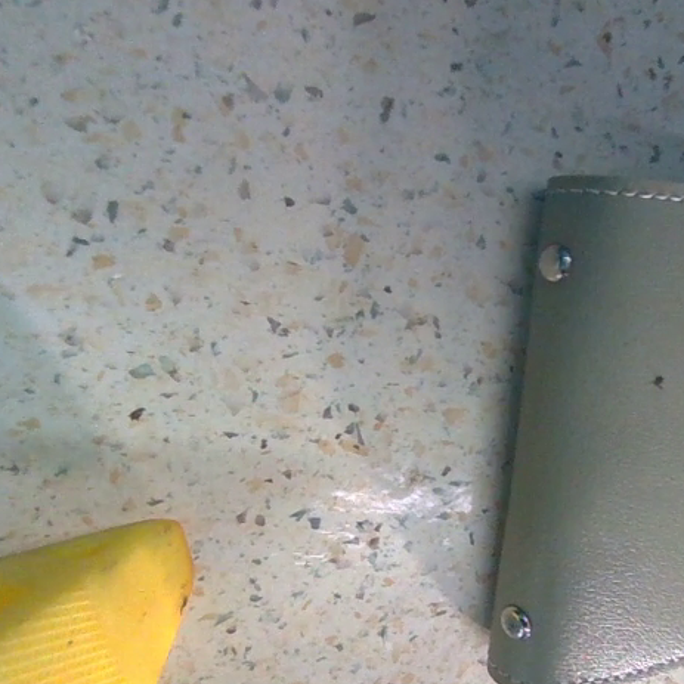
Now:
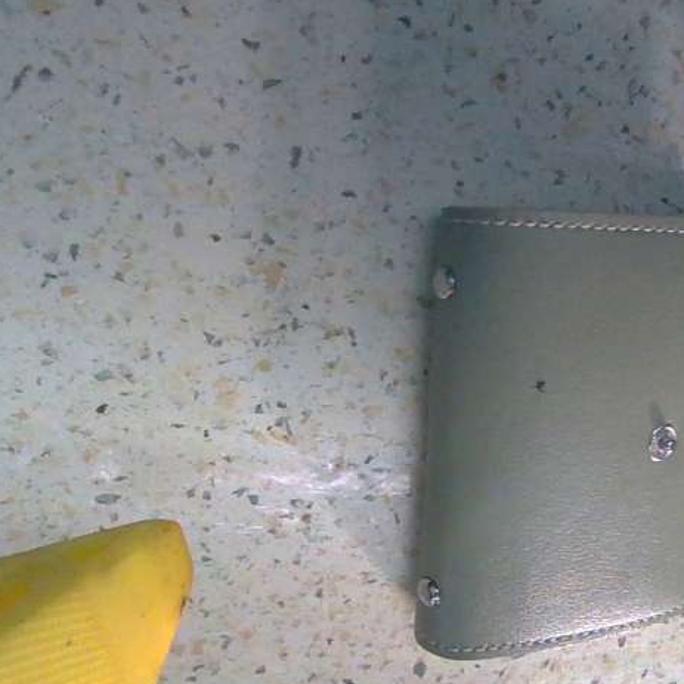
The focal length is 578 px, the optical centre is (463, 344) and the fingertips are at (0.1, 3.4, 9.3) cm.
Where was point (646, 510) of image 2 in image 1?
out of view
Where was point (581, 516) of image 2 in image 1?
out of view
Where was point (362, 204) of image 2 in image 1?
[456, 171]
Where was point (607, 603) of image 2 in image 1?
out of view
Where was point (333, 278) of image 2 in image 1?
[419, 257]
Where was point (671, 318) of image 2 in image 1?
out of view
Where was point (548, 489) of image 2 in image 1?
[655, 499]
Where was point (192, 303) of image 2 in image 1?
[256, 282]
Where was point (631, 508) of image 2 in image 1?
out of view
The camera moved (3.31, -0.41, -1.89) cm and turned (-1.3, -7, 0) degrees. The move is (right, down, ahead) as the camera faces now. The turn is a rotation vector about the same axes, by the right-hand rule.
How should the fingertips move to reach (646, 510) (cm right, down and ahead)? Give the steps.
In image 1: out of view, so can't triangulate
Depth ≈ 14.4 cm
Right of the camera = (x − centre x) × depth ÷ focal length = (646 − 463) × 14.4 ÷ 578 = 4.6 cm
Down from the camera = (y − centre y) × depth ÷ focal length = (510 − 344) × 14.4 ÷ 578 = 4.1 cm
From the fingertips = (right, down, depth) − fingertips = (4.6, 4.1, 14.4) − (0.1, 3.4, 9.3) = (4.5, 0.7, 5.1) cm
Between the fingers? no
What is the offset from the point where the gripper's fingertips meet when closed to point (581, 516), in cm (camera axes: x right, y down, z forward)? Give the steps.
In image 1: out of view, so can't triangulate
Depth ≈ 13.8 cm
Right of the camera = (x − centre x) × depth ÷ focal length = (581 − 463) × 13.8 ÷ 578 = 2.8 cm
Down from the camera = (y − centre y) × depth ÷ focal length = (516 − 344) × 13.8 ÷ 578 = 4.1 cm
From the fingertips = (right, down, depth) − fingertips = (2.8, 4.1, 13.8) − (0.1, 3.4, 9.3) = (2.7, 0.7, 4.5) cm
Between the fingers? no
